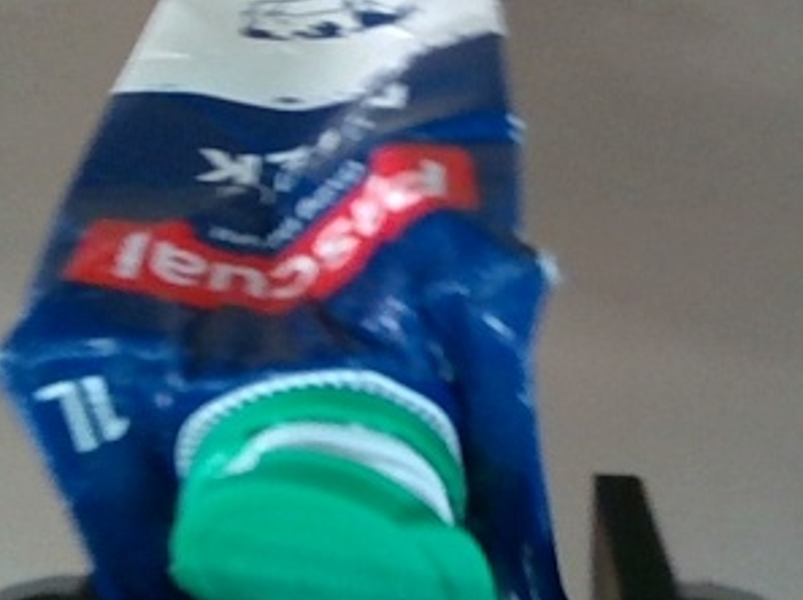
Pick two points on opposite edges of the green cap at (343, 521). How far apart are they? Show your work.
Physical size ≈ 3.0 cm
Edge pixels: (170, 539), (463, 510)
Size in the image = √((463 - 170)² + (539 - 510)²) = 294 px
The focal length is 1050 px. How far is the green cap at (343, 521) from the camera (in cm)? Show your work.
Depth = focal length × physical size / size in the image = 1050 × 3.0 / 294 = 10.7 cm
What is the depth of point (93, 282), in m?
0.115
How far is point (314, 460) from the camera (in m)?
0.101
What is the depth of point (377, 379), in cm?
10.6
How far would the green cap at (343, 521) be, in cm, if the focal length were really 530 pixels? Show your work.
Depth = focal length × physical size / size in the image = 530 × 3.0 / 294 = 5.4 cm
